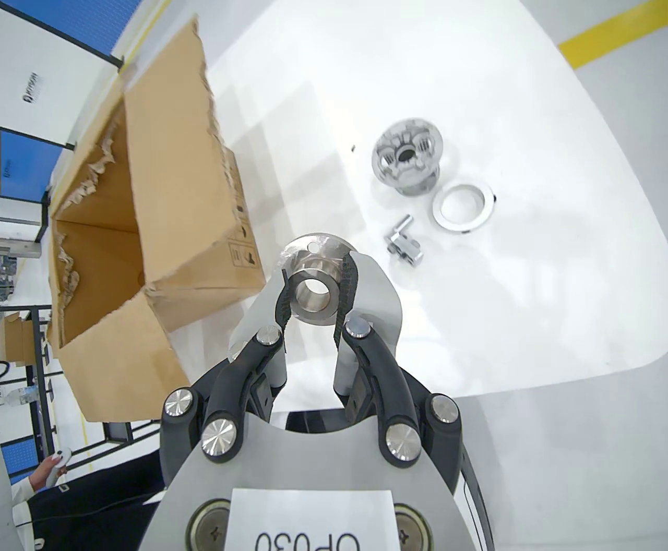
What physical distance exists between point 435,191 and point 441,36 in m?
0.17

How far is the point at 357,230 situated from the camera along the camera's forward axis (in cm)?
28.5

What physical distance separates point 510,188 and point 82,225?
64.3 cm

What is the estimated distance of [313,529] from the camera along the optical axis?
43 millimetres

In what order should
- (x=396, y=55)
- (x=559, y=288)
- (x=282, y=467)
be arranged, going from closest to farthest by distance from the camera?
1. (x=282, y=467)
2. (x=559, y=288)
3. (x=396, y=55)

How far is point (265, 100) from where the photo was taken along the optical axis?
0.37 m

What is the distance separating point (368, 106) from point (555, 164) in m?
0.20

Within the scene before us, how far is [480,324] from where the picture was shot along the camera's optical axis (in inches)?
8.60

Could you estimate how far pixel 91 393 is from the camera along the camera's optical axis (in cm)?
30.7

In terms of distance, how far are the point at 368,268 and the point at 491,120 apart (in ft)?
0.74

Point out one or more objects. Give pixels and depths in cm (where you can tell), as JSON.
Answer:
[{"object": "round metal hub", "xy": [407, 153], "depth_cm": 20.6}, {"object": "flanged metal bushing", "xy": [313, 282]}, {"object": "open cardboard box", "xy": [172, 155], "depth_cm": 20.3}, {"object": "metal ring", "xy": [462, 207]}]

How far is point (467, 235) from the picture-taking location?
0.747 feet

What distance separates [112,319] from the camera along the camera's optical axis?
24.5cm

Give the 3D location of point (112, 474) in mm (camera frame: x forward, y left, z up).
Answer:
(759, 682, -690)

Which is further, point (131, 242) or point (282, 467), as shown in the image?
point (131, 242)

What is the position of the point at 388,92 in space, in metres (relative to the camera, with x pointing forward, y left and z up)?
(0.273, -0.078, 0.199)

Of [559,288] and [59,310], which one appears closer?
[559,288]

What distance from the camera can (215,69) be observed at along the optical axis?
0.44m
